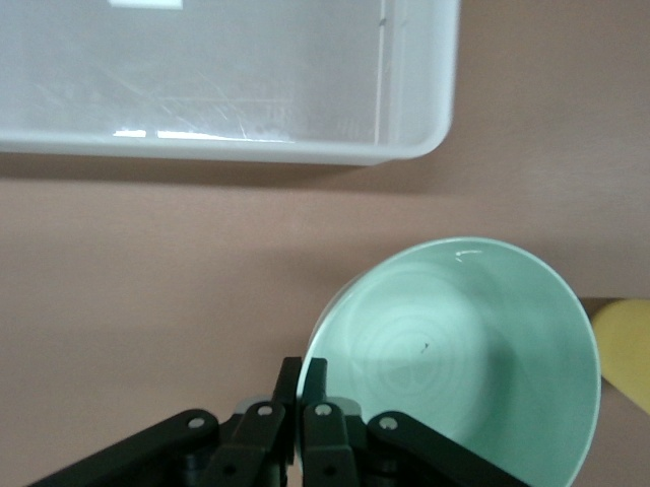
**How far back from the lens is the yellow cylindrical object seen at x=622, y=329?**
22.5 centimetres

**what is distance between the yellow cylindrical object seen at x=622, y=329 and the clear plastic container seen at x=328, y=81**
22.7 centimetres

